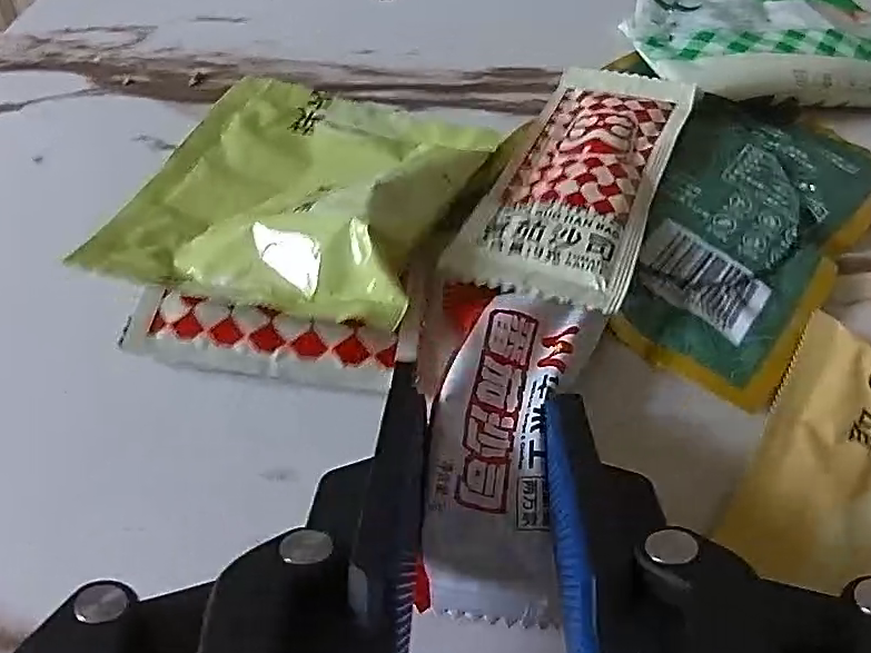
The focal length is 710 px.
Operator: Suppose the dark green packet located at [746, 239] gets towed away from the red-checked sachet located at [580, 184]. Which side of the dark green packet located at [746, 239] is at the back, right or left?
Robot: left
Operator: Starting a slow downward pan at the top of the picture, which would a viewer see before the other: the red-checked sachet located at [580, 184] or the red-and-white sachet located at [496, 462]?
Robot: the red-checked sachet
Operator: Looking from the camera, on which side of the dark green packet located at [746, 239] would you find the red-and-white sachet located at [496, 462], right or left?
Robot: left
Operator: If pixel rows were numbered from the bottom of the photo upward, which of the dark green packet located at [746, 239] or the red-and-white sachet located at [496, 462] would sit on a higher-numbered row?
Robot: the dark green packet
